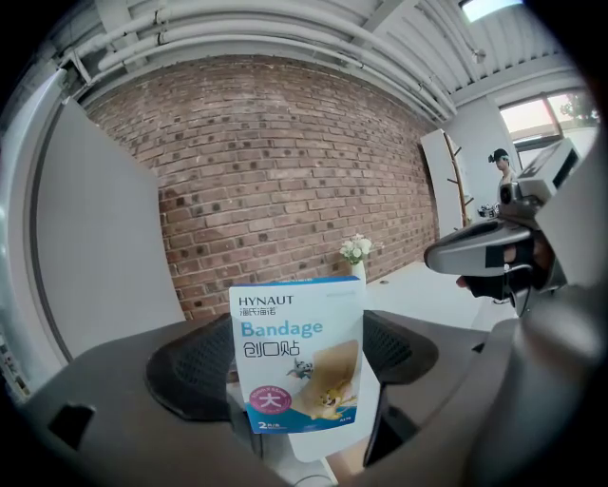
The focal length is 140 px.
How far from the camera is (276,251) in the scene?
68.6cm

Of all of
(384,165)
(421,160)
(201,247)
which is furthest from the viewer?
(421,160)

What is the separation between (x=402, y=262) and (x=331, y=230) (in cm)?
73.0

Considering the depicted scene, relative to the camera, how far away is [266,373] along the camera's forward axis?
0.218 ft

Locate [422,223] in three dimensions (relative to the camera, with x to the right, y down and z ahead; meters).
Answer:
(1.140, -0.206, 1.153)

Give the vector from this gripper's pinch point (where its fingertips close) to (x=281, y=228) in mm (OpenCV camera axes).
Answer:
(-117, -130, 581)

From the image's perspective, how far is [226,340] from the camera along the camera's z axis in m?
0.064

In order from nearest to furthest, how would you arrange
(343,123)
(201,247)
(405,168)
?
(201,247), (343,123), (405,168)

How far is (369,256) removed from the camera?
896 mm

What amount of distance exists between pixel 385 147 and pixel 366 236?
2.611ft

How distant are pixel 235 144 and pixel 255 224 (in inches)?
16.97

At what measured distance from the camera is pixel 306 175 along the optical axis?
72.8 cm

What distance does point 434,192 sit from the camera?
124.4 centimetres

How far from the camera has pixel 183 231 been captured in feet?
1.760

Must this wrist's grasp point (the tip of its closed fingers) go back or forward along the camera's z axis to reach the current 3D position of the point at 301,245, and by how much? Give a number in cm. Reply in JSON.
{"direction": "forward", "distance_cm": 62.0}

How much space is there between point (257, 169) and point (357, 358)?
761 millimetres

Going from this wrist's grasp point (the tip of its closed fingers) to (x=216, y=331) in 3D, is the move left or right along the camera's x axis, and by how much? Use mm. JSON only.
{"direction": "left", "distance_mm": 51}

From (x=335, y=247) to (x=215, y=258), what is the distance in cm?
62.0

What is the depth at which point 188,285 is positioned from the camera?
547mm

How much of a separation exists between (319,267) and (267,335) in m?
0.709

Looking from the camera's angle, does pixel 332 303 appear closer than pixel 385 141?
Yes

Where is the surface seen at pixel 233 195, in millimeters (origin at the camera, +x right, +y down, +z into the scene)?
(-327, -227, 607)

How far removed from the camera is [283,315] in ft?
0.238

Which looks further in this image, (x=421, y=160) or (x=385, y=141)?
(x=421, y=160)

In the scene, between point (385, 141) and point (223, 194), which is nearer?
point (223, 194)

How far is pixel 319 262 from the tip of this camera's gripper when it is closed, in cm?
66.4

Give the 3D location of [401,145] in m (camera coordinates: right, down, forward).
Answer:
(0.929, -0.950, 1.056)
